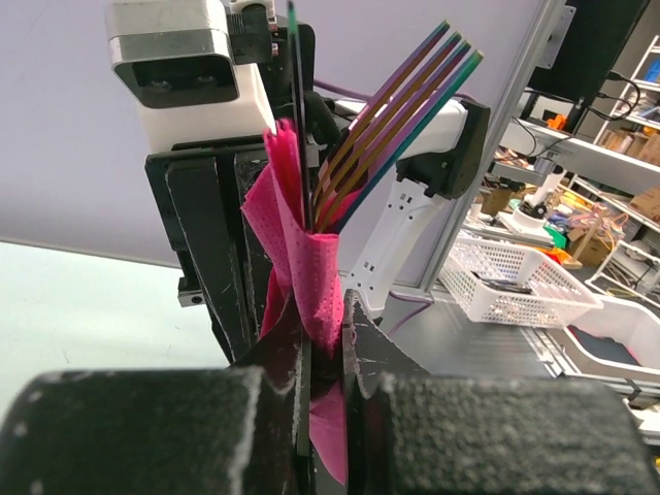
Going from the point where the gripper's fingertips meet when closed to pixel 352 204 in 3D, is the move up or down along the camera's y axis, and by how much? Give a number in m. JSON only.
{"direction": "up", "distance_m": 0.029}

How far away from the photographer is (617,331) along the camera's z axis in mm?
1243

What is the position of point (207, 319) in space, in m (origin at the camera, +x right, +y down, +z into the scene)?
(-0.220, 0.120, 0.703)

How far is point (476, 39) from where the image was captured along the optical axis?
71.8cm

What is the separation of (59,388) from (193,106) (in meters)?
0.174

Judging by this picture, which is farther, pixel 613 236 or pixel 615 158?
pixel 613 236

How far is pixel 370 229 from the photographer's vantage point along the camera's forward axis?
0.900 meters

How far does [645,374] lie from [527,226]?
65.8 cm

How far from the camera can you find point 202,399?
0.109 ft

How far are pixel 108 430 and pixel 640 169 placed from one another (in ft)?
3.574

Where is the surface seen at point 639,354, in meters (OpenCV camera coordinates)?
(0.904, 0.305, 1.176)

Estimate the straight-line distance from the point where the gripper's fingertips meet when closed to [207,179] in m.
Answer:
0.079

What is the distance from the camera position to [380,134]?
98mm

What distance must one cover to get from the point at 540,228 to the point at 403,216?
113.0cm

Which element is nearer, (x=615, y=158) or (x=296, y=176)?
(x=296, y=176)

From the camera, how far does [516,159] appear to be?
1016 millimetres

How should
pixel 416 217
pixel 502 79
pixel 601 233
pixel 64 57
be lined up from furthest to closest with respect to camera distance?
pixel 601 233 > pixel 502 79 > pixel 64 57 > pixel 416 217

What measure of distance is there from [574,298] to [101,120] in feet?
3.618

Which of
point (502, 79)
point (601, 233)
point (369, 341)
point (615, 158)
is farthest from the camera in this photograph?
point (601, 233)

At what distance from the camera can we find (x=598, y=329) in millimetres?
1234

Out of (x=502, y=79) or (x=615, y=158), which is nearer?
(x=502, y=79)

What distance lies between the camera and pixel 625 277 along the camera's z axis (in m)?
3.766

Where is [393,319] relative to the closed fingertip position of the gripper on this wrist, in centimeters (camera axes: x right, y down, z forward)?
(12.6, 12.5, 69.0)

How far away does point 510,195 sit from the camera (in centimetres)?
148.6

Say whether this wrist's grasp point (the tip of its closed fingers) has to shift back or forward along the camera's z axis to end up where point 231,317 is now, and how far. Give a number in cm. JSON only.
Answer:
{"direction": "forward", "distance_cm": 4.3}

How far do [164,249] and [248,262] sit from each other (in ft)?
2.388

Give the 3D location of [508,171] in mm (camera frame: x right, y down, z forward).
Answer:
(429, -193, 981)
